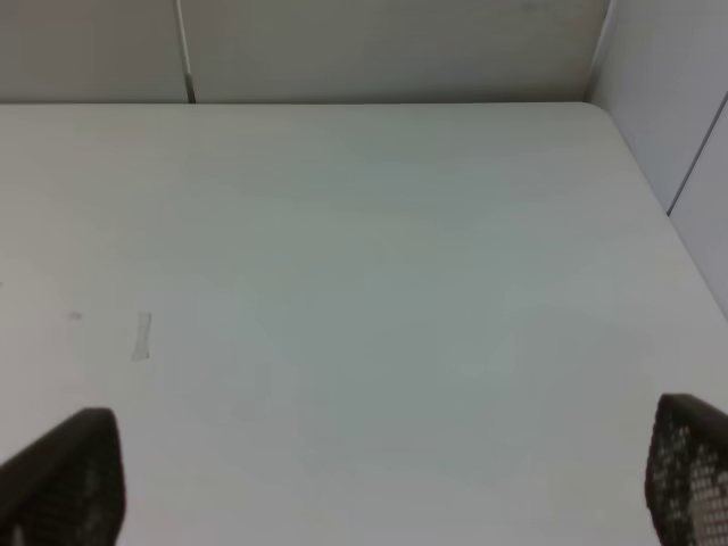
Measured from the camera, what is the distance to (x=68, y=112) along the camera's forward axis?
2.178 feet

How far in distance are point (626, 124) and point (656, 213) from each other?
4.85 inches

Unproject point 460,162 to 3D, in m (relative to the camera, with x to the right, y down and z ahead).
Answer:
(0.085, -0.104, 0.633)

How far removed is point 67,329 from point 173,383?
8.7 cm

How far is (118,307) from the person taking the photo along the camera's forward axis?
0.484 metres

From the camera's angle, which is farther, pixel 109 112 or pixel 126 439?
pixel 109 112

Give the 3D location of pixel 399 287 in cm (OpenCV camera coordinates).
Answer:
(2.4, 0.9, 51.3)

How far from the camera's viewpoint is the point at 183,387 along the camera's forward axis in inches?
17.31

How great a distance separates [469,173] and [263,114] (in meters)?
0.211

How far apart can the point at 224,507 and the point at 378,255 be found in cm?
22.6

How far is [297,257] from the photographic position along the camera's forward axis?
1.739 ft

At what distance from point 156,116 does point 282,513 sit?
0.427 meters

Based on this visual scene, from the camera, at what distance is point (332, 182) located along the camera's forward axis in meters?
0.602

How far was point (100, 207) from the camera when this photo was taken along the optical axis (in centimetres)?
56.2

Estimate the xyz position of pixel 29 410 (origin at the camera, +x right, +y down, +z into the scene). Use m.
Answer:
(-0.203, 0.081, 0.421)

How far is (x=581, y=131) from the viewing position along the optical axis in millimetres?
679

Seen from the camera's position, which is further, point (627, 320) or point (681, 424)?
point (627, 320)

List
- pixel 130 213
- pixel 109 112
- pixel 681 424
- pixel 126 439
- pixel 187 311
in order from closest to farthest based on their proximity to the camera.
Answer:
pixel 681 424 < pixel 126 439 < pixel 187 311 < pixel 130 213 < pixel 109 112

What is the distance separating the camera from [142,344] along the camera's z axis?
0.463m

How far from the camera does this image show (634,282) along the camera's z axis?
20.90 inches

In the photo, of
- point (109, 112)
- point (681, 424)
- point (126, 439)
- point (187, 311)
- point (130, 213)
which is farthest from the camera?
point (109, 112)

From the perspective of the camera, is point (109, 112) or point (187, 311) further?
point (109, 112)

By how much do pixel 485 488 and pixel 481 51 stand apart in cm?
47.2
